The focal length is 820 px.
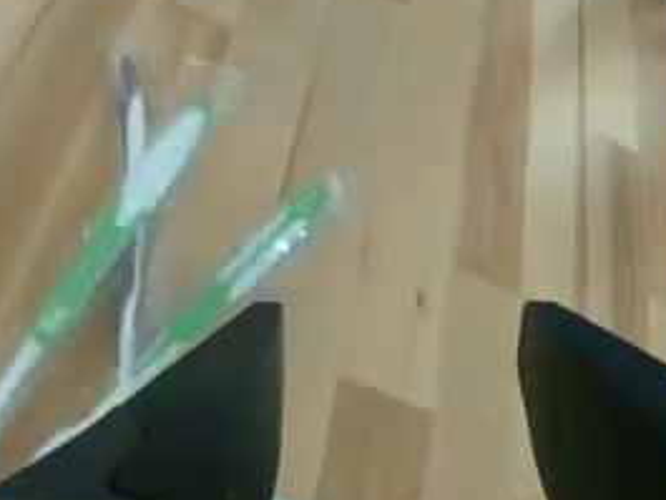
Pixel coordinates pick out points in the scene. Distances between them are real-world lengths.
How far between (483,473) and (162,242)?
0.544ft

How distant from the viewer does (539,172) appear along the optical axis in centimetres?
45.2

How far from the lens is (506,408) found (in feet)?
1.222

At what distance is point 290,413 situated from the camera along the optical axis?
12.56 inches

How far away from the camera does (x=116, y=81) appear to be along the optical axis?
13.34 inches

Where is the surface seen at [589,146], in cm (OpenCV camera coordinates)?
(15.4, -6.2, 48.3)

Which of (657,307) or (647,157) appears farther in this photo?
(647,157)

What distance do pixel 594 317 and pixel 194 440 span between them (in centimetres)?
38.7

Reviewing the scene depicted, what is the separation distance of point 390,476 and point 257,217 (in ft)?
0.387

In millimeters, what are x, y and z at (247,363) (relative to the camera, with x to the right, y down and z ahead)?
(-9, 11, 84)

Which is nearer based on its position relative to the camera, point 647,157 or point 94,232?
point 94,232

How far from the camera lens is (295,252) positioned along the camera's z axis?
349 mm

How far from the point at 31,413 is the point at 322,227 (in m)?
0.145

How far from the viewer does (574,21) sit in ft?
1.747

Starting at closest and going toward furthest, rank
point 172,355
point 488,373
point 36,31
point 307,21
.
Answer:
point 172,355 → point 36,31 → point 488,373 → point 307,21

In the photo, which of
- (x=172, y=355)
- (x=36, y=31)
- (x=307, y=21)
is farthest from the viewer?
(x=307, y=21)

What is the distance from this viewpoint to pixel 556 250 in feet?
1.417

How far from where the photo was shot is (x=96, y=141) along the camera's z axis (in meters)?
0.323

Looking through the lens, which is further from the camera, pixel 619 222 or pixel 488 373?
pixel 619 222

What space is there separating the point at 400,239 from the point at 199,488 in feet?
1.053

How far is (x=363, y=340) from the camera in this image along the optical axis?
34.9 cm

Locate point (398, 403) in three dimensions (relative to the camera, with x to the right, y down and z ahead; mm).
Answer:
(27, 63, 345)

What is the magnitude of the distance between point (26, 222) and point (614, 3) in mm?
447
